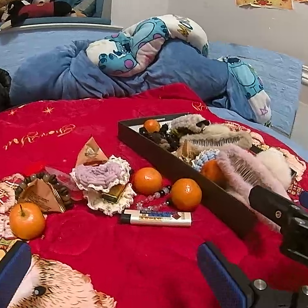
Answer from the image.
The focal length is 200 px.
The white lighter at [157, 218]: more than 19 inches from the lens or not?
No
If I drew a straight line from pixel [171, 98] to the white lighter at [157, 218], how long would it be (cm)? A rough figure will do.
About 60 centimeters.
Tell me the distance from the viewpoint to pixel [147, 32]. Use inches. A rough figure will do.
That's 28 inches.
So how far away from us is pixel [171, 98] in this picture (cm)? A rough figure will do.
Looks like 73 centimeters.
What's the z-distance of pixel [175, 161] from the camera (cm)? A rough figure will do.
The camera is 28 centimeters from pixel [175, 161].
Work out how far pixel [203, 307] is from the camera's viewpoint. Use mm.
123 millimeters from the camera.
